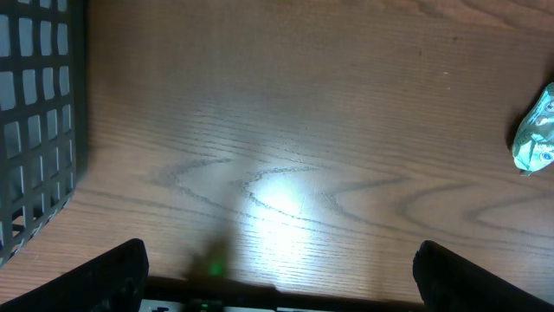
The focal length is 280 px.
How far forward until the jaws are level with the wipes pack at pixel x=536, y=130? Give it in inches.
Roughly 8.7 inches ahead of the tips.
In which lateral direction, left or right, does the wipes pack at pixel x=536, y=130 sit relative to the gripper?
For the wipes pack at pixel x=536, y=130, it's right.
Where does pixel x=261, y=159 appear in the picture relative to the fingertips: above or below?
Pixel x=261, y=159 appears above the fingertips in the picture.
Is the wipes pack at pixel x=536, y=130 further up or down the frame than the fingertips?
In the frame, the wipes pack at pixel x=536, y=130 appears further up.
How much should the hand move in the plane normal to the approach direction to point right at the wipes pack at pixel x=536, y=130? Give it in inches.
Shift 11.3 inches right and 1.5 inches down.
